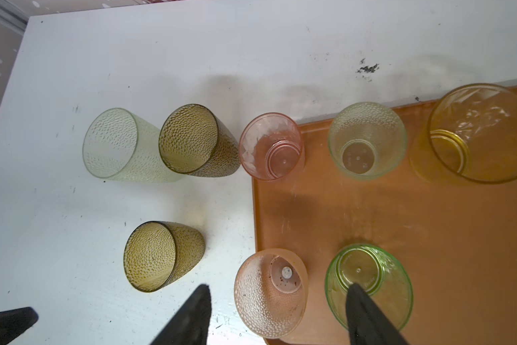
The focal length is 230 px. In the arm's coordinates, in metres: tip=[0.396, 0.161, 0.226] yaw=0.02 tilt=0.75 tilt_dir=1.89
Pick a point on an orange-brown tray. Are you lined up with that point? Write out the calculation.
Orange-brown tray: at (497, 249)
Going straight down, the gripper lands at: (319, 247)
Error right in the image ≈ 0.193 m
Error up in the image ≈ 0.001 m
Image right, in the arm's axes = (cos(yaw), sin(yaw)) = (cos(0.02), sin(0.02)) = (1.000, 0.020)
Image up, in the arm's axes = (-sin(yaw), cos(yaw)) = (-0.020, 1.000)
Move = error right × image right + error up × image up = 0.193 × (1.000, 0.020) + 0.001 × (-0.020, 1.000) = (0.193, 0.005) m
Target = tip + move = (0.396, 0.161) + (0.193, 0.005) = (0.589, 0.166) m
Distance to move = √(0.193² + 0.005²) = 0.193 m
Lined up (within 0.02 m)? 0.193 ≥ 0.02, so no
